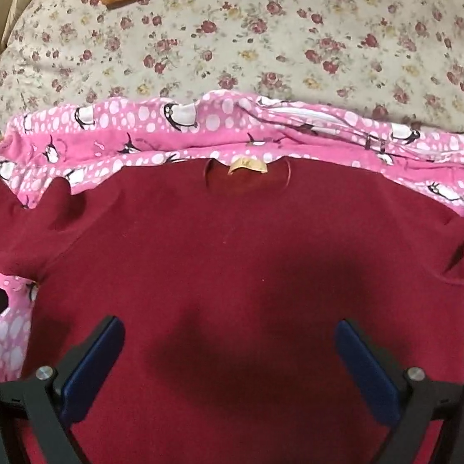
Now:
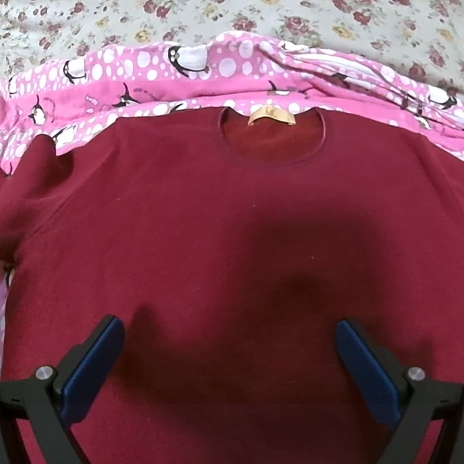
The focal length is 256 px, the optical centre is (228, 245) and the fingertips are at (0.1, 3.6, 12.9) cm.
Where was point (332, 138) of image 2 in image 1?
[295, 182]
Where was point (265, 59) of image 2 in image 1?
[244, 114]
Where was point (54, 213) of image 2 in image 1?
[72, 243]
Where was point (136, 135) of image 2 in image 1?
[138, 182]
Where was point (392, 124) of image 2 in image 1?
[353, 165]
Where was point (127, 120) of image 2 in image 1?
[130, 169]
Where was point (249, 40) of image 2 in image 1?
[230, 98]
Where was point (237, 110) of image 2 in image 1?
[220, 160]
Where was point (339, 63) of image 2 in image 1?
[306, 115]
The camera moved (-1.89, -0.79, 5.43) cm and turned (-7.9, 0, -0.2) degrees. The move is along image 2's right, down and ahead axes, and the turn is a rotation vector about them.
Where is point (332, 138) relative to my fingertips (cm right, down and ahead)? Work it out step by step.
Match in image 1: (295, 182)
Lens distortion: too large to triangulate
Estimated depth: about 19.6 cm
Right of the camera: about 9.1 cm
Down from the camera: about -9.3 cm
Offset = (right, down, depth) - fingertips = (9.1, -9.3, 19.6) - (0.1, 3.6, 12.9) = (9.0, -12.9, 6.7) cm
Between the fingers? no
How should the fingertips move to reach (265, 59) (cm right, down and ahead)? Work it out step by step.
Match in image 1: (244, 114)
Lens distortion: too large to triangulate
Estimated depth: about 22.8 cm
Right of the camera: about 4.1 cm
Down from the camera: about -20.6 cm
Offset = (right, down, depth) - fingertips = (4.1, -20.6, 22.8) - (0.1, 3.6, 12.9) = (4.0, -24.2, 9.9) cm
Between the fingers? no
